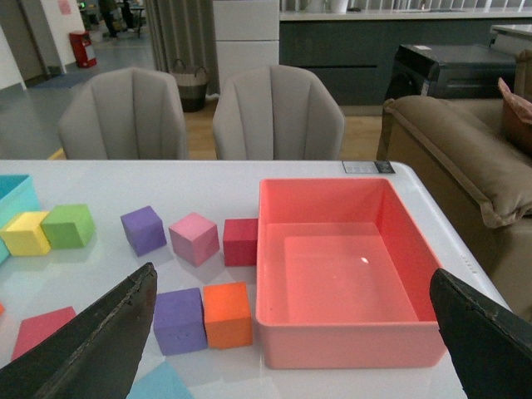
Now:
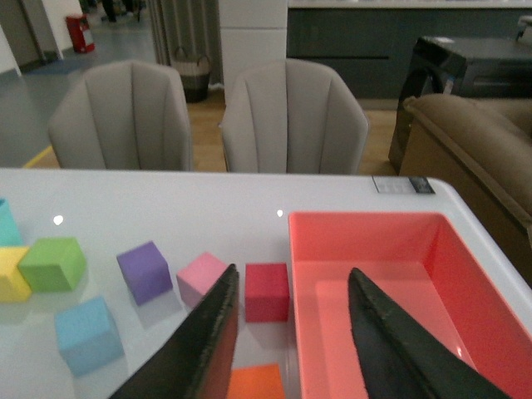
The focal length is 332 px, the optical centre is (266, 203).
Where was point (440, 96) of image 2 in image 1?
[415, 97]
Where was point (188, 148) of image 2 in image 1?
[183, 144]
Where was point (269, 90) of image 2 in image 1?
[255, 91]
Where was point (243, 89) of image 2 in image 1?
[231, 90]
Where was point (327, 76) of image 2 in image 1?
[308, 78]
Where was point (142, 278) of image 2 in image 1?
[141, 230]
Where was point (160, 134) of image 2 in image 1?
[158, 132]
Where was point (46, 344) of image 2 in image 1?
[64, 282]
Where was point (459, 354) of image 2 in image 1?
[392, 283]
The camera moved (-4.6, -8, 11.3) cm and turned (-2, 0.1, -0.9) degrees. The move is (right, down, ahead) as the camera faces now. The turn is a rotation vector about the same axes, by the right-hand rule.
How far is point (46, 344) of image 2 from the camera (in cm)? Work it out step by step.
In image 1: (64, 282)
Lens distortion: small
With the camera's turn undone = (64, 282) rotated by (2, -0.1, 0.9) degrees = (64, 267)
Shift in y = 267 - 344 = -77 px
Pixels from centre = 267 - 203 = 64 px
Depth = (focal length * move down - pixels from centre * move ahead) / shift = (332 * (-8) - 64 * 11.3) / (-77) = (-2656 - 723.2) / (-77) = -3379.2 / (-77) = 43.9 cm
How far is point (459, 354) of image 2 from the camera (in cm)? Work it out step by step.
In image 1: (392, 283)
Lens distortion: small
With the camera's turn undone = (392, 283) rotated by (2, -0.1, 0.9) degrees = (389, 273)
Shift in y = 273 - 354 = -81 px
Pixels from centre = 273 - 203 = 70 px
Depth = (focal length * move down - pixels from centre * move ahead) / shift = (332 * (-8) - 70 * 11.3) / (-81) = (-2656 - 791) / (-81) = -3447 / (-81) = 42.6 cm
